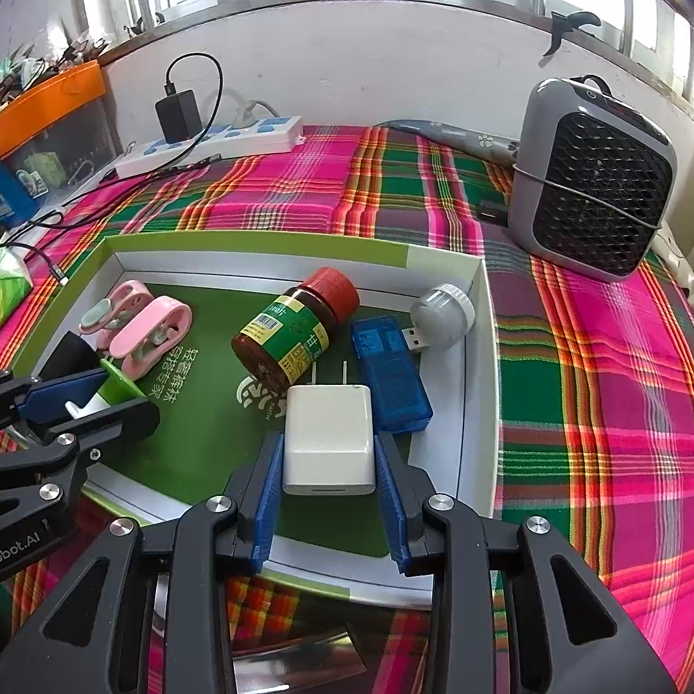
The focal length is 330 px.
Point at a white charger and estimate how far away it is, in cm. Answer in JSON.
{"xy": [329, 449], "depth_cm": 11.1}
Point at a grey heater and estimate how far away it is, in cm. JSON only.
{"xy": [560, 218], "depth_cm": 15.3}
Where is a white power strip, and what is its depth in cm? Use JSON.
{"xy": [269, 136], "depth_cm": 29.5}
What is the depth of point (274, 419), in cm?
14.0
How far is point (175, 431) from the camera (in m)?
0.139
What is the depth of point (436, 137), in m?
0.308
